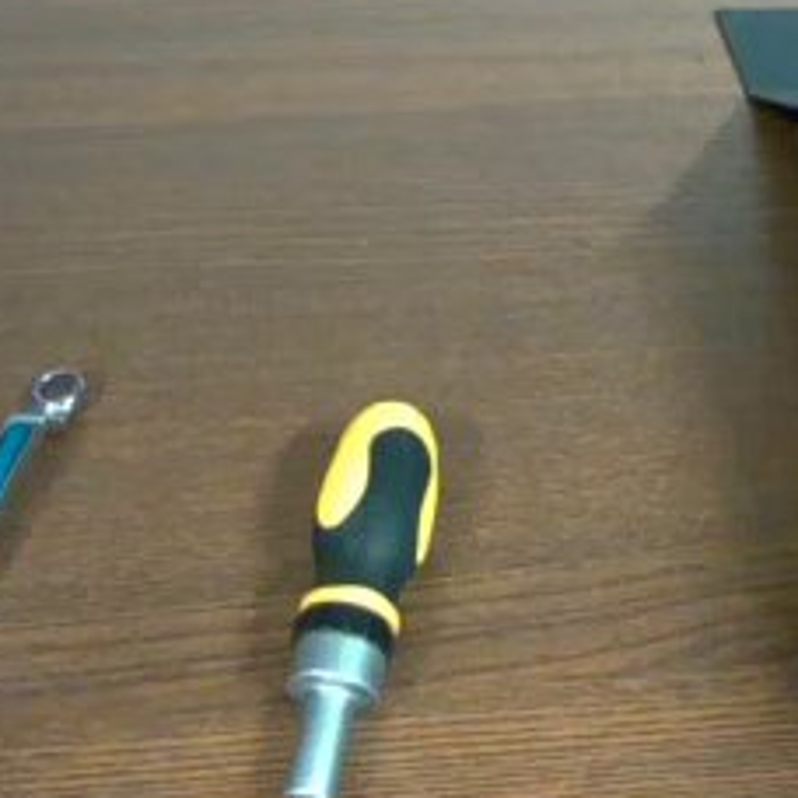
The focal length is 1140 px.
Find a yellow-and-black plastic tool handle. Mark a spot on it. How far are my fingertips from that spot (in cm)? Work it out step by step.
Where the fingertips would meet: at (469, 765), depth ≈ 9.5 cm
Yellow-and-black plastic tool handle: at (383, 481), depth ≈ 28.6 cm
Forward = object depth − fingertip depth = 28.6 − 9.5 = 19.1 cm
Right of the fingertips ≈ -2.4 cm
Down from the fingertips ≈ -0.4 cm
Straight-line distance = √(forward² + right² + down²) = √(19.1² + (-2.4)² + (-0.4)²) = 19.3 cm
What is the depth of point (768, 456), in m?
0.33
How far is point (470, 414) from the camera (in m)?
0.34
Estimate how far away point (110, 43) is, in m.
0.51
